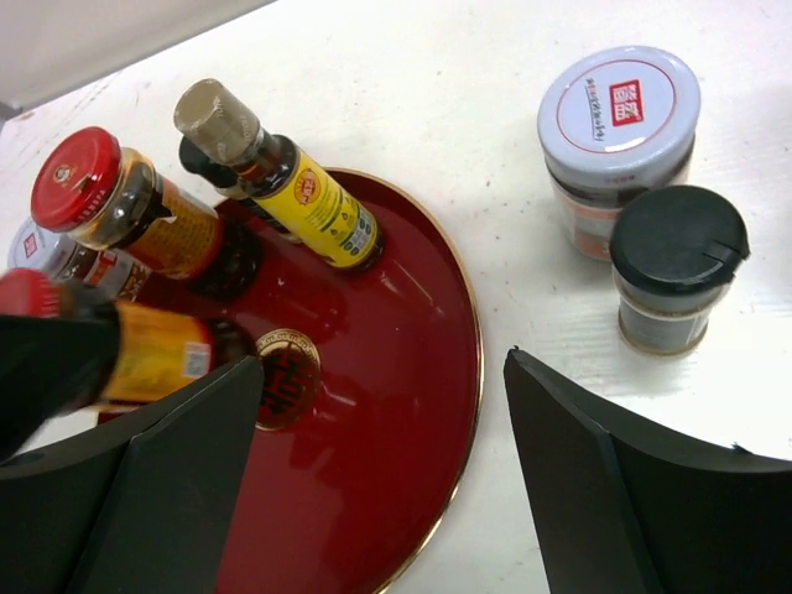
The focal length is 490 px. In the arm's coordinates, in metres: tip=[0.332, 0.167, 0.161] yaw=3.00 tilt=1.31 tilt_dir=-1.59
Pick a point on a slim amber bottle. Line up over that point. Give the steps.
Slim amber bottle: pixel (281, 178)
Where the gripper would land: (500, 429)
Gap right in the image: about -0.070 m
Gap up in the image: about 0.112 m
Image right, in the arm's axes = (cos(yaw), sin(yaw)) = (cos(3.00), sin(3.00)) = (-0.990, 0.141)
Image up, in the arm's axes = (-sin(yaw), cos(yaw)) = (-0.141, -0.990)
Move = gap right * image right + gap up * image up = -0.070 * (-0.990, 0.141) + 0.112 * (-0.141, -0.990) = (0.054, -0.121) m
Goal = tip + move = (0.332, 0.167) + (0.054, -0.121) = (0.386, 0.046) m
Distance to move = sqrt(0.054^2 + (-0.121)^2) = 0.133 m
Lined up before the move (within 0.02 m)? 0.133 >= 0.02, so no
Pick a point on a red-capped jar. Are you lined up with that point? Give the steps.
Red-capped jar: pixel (100, 192)
Where the gripper would land: (500, 429)
Gap right in the image: about -0.170 m
Gap up in the image: about 0.119 m
Image right, in the arm's axes = (cos(yaw), sin(yaw)) = (cos(3.00), sin(3.00)) = (-0.990, 0.141)
Image up, in the arm's axes = (-sin(yaw), cos(yaw)) = (-0.141, -0.990)
Move = gap right * image right + gap up * image up = -0.170 * (-0.990, 0.141) + 0.119 * (-0.141, -0.990) = (0.152, -0.142) m
Goal = tip + move = (0.332, 0.167) + (0.152, -0.142) = (0.484, 0.025) m
Distance to move = sqrt(0.152^2 + (-0.142)^2) = 0.208 m
Lined up (within 0.02 m)? 0.208 >= 0.02, so no
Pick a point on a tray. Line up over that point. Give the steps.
Tray: pixel (355, 463)
Where the gripper would land: (500, 429)
Gap right in the image: about -0.088 m
Gap up in the image: about -0.014 m
Image right, in the arm's axes = (cos(yaw), sin(yaw)) = (cos(3.00), sin(3.00)) = (-0.990, 0.141)
Image up, in the arm's axes = (-sin(yaw), cos(yaw)) = (-0.141, -0.990)
Move = gap right * image right + gap up * image up = -0.088 * (-0.990, 0.141) + (-0.014) * (-0.141, -0.990) = (0.089, 0.001) m
Goal = tip + move = (0.332, 0.167) + (0.089, 0.001) = (0.421, 0.168) m
Distance to move = sqrt(0.089^2 + 0.001^2) = 0.089 m
Lined up before the move (within 0.02 m)? 0.089 >= 0.02, so no
